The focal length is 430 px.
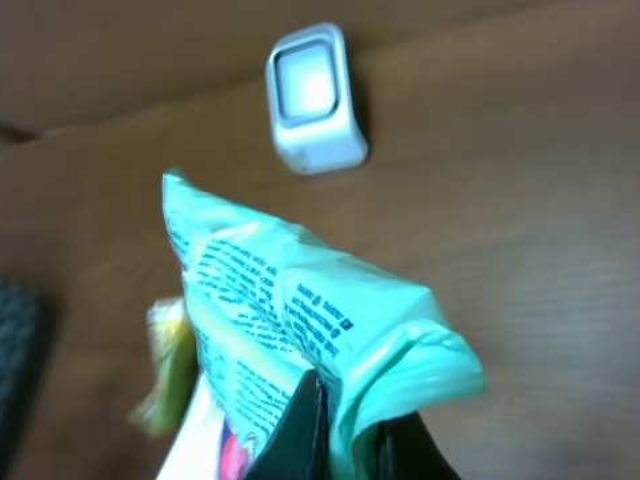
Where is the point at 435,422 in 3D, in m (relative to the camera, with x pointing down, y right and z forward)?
(0.154, 0.098, 0.358)

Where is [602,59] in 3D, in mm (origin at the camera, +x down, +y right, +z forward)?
(-170, 265, 383)

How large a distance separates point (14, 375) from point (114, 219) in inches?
9.19

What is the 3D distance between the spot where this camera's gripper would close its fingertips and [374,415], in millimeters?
21

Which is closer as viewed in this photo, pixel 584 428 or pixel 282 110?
pixel 584 428

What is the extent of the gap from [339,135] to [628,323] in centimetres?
30.0

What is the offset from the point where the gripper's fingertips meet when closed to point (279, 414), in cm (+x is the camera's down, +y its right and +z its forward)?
(1.0, -1.7, 1.7)

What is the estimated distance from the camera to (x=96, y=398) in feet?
1.818

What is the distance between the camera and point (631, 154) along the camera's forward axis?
1.139 feet

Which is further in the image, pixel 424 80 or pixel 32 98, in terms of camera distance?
pixel 32 98

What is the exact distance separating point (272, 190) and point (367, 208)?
0.426 ft

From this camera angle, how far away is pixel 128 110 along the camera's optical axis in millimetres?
729

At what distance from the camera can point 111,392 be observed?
545 millimetres

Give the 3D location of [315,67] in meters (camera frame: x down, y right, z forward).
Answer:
(-0.176, -0.004, 0.440)

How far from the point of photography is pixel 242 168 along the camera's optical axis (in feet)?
1.841

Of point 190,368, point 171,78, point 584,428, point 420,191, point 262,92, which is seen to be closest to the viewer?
point 584,428

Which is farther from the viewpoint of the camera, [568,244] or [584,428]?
[568,244]

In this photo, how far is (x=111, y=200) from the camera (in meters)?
0.670

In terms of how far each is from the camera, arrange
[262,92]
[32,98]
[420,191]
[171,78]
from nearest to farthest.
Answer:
[420,191] → [262,92] → [171,78] → [32,98]

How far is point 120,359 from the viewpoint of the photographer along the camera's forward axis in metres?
0.555

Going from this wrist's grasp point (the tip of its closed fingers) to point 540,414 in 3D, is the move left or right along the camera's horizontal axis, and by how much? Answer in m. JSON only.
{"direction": "right", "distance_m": 0.165}

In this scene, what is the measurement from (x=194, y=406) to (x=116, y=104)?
0.529 m

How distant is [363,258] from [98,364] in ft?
1.249

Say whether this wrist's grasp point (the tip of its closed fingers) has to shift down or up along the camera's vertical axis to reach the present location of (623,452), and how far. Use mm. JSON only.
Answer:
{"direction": "down", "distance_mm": 118}

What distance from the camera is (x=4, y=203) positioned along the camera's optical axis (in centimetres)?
81.7

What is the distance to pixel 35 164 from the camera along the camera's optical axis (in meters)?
0.812

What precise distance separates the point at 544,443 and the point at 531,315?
0.098 meters
